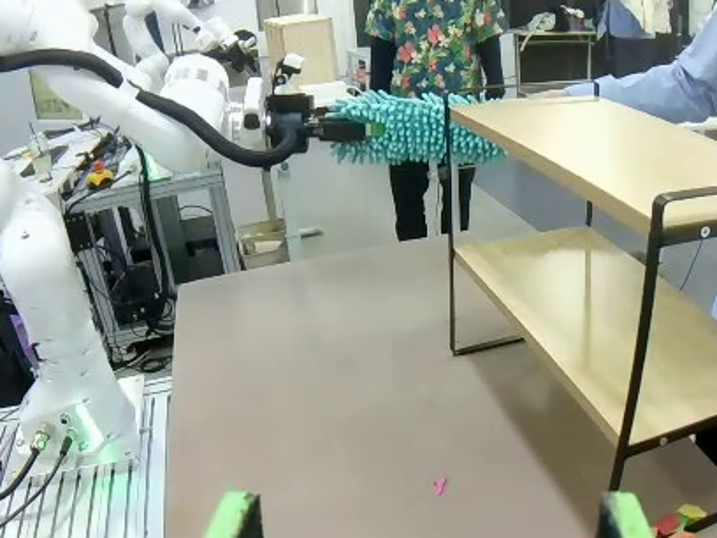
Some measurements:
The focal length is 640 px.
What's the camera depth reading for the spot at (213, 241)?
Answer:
3.04 meters.
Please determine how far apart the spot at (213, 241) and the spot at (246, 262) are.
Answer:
0.19 meters.
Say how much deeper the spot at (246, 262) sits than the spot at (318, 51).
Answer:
0.50 meters.
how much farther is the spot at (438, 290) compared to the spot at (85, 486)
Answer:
0.15 meters.
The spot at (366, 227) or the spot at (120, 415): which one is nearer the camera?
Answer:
The spot at (120, 415).
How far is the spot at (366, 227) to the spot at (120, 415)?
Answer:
2.64 meters.
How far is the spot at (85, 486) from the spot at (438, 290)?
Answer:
0.64 meters.
